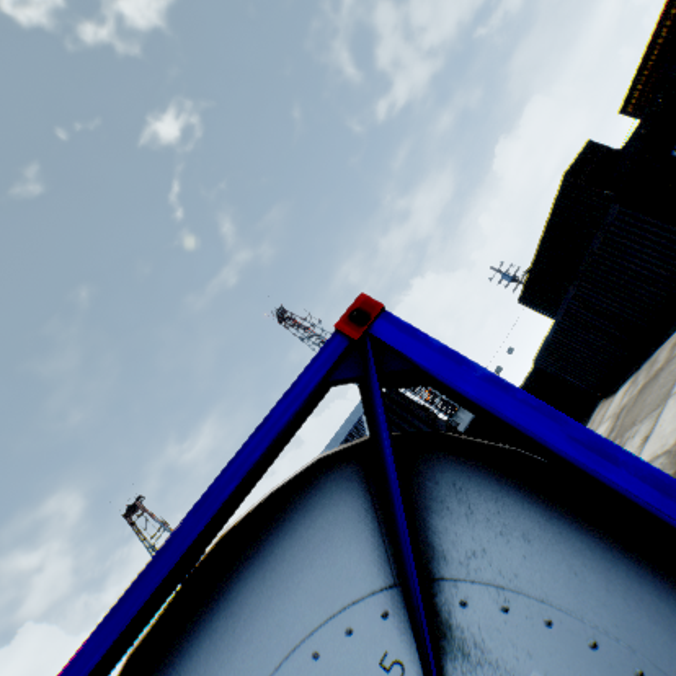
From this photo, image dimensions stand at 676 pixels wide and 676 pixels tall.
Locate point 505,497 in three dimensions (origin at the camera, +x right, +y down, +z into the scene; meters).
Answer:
(0.65, 0.62, 2.22)

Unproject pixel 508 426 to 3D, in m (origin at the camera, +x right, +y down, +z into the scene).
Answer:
(0.68, 0.35, 2.24)

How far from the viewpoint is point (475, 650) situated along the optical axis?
190 centimetres

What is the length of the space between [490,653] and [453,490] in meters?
0.55

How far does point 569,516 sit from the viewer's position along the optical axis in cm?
217

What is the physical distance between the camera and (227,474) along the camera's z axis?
7.16ft

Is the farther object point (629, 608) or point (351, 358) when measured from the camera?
point (351, 358)

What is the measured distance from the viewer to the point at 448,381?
2.26 metres

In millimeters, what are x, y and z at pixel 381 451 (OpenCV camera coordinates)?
(166, 449, 2201)

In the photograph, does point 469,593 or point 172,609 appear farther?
point 172,609

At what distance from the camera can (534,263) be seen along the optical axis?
31.2m

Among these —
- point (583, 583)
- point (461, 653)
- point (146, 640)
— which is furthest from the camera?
point (146, 640)

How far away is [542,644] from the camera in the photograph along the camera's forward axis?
191 cm

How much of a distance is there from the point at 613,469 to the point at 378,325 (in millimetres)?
1033

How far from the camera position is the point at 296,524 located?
2.25 meters

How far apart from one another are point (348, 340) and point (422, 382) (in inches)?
16.9

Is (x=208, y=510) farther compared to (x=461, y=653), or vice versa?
(x=208, y=510)

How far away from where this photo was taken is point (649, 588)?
6.66 ft

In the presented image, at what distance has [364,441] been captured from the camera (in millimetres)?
2452

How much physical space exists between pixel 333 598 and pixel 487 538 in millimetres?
617

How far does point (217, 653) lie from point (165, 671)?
0.22 meters

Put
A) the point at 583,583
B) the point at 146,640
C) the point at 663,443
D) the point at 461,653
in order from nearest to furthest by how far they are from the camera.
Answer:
1. the point at 461,653
2. the point at 583,583
3. the point at 146,640
4. the point at 663,443

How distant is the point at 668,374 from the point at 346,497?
529 inches
